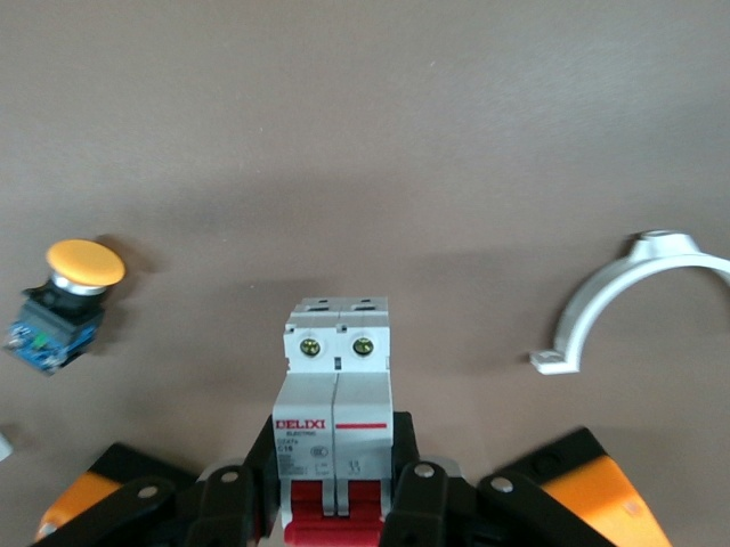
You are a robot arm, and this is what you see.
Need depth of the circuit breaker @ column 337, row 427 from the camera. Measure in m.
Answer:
Around 0.132 m.
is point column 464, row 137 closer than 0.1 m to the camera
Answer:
no
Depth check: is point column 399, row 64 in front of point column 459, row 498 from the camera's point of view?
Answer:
no
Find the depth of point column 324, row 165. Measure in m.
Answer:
Depth: 0.254 m.
